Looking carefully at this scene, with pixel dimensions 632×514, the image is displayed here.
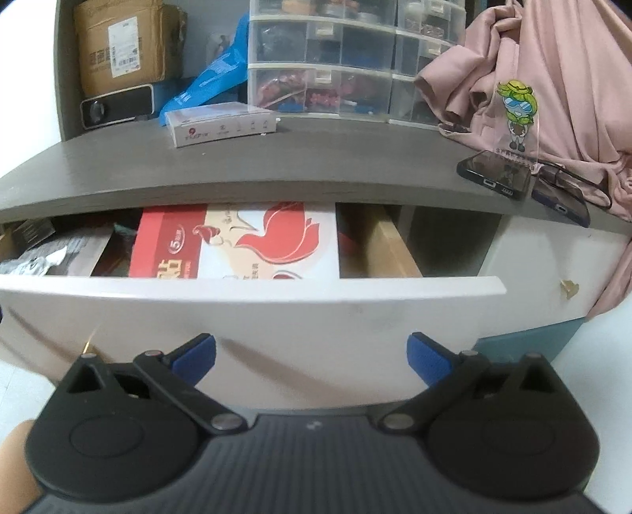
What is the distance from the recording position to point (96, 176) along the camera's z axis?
0.731 feet

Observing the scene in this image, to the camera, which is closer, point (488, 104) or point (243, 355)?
point (243, 355)

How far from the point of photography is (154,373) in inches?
2.85

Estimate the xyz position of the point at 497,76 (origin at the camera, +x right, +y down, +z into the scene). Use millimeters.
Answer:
(302, -310, 337)

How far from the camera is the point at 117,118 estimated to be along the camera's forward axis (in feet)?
1.59

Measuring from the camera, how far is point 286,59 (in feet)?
1.25

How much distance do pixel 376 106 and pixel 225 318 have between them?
1.508ft

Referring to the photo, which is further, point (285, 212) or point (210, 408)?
point (285, 212)

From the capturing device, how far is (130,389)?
2.85 inches

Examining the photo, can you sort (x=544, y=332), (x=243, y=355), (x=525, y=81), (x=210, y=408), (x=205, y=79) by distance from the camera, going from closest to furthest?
(x=210, y=408) < (x=243, y=355) < (x=525, y=81) < (x=544, y=332) < (x=205, y=79)

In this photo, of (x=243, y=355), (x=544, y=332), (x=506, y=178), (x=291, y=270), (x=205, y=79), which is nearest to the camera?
(x=243, y=355)

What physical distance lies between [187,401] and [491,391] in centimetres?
8.7

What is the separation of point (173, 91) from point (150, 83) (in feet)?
0.26

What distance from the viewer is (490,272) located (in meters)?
0.31

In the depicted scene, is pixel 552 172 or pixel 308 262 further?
pixel 552 172

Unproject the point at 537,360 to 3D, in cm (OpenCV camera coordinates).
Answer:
(7.1, 3.0, 7.0)

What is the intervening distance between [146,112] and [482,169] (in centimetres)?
62.4

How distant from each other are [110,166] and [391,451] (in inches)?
13.31

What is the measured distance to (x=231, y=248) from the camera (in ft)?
0.70

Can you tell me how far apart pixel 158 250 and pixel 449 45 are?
54.2cm

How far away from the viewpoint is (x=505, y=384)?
0.201ft

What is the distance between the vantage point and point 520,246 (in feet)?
0.93

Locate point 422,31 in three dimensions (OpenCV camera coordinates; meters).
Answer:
(0.184, -0.396, 0.355)
